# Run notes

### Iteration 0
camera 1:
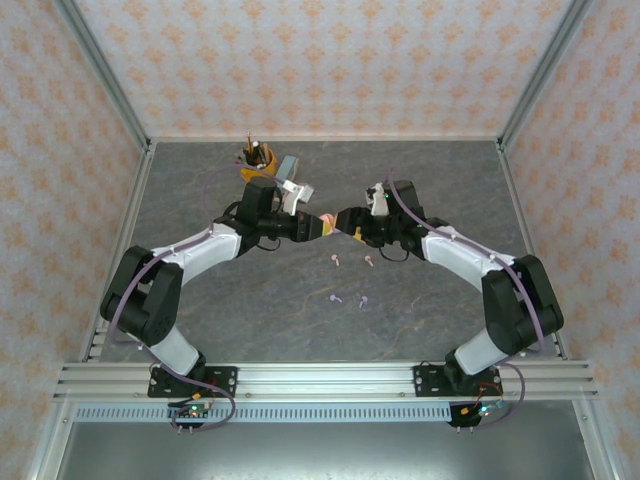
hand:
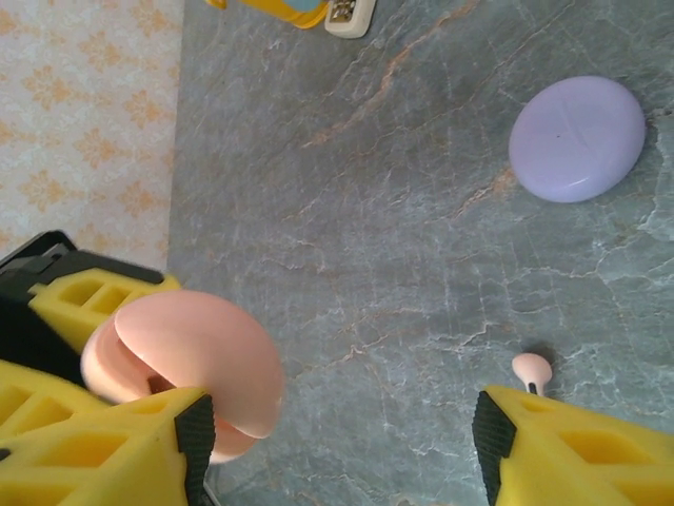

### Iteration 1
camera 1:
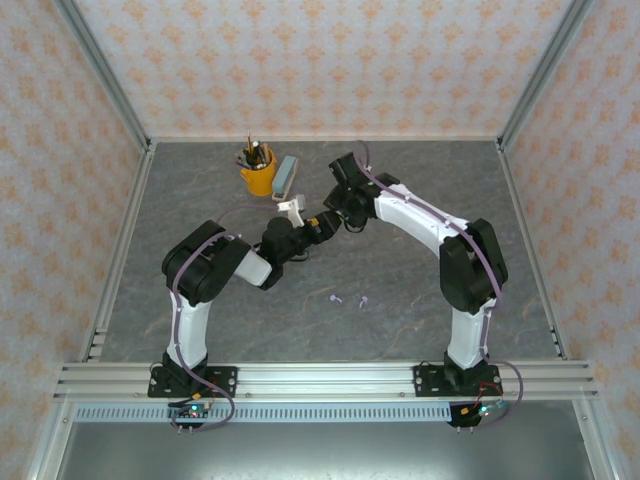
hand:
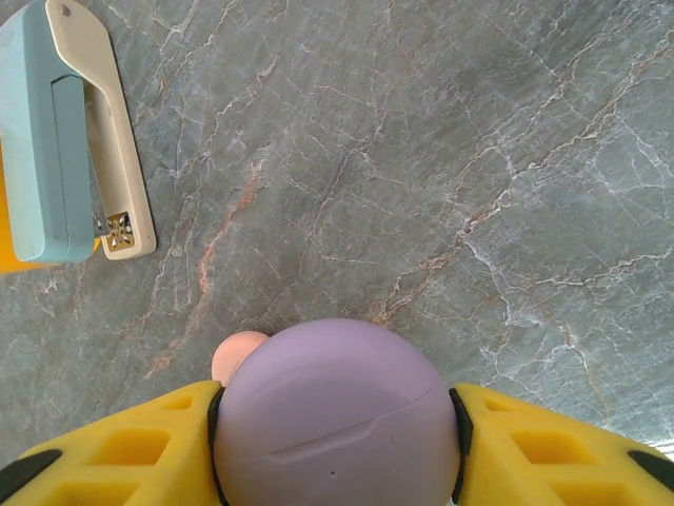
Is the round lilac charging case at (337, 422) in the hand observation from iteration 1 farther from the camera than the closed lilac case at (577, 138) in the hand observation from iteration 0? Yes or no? no
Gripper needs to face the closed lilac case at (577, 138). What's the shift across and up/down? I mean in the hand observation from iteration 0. right by 9.0 cm, then up by 4.2 cm
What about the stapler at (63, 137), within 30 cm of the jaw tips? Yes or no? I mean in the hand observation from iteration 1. yes
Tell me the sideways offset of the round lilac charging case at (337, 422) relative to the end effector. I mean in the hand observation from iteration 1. left by 0.1 cm
